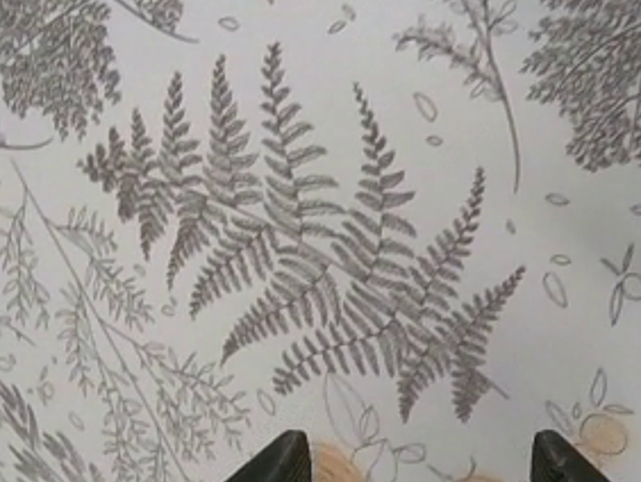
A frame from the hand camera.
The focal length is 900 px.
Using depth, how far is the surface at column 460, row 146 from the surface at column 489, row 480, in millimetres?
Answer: 95 mm.
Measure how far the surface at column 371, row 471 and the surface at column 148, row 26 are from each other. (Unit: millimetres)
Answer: 153 mm.
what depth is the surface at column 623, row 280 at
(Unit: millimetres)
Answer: 219 mm.
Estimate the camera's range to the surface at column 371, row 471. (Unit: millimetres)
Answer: 270 mm.
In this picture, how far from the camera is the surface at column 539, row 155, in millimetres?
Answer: 227 mm.
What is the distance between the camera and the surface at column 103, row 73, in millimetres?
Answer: 302 mm.
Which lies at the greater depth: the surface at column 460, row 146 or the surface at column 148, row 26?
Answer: The surface at column 148, row 26.
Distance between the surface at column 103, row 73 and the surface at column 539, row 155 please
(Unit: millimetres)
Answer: 149 mm.
